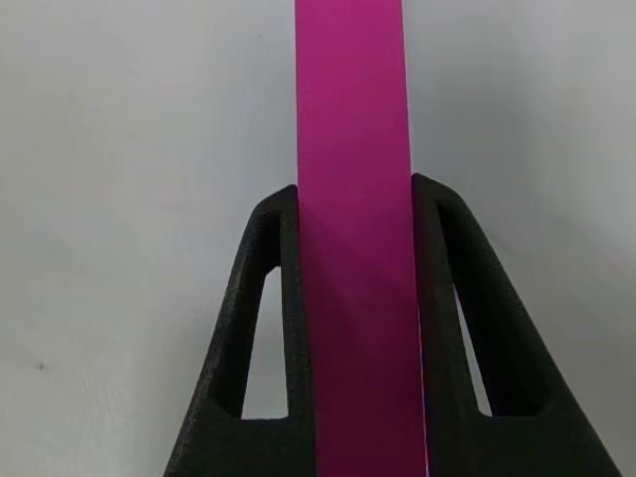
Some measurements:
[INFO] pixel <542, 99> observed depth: 6.4 inches
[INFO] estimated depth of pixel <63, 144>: 6.4 inches
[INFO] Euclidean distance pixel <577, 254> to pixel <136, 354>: 3.9 inches
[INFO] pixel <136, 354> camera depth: 5.9 inches
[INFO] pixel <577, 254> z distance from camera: 6.1 inches
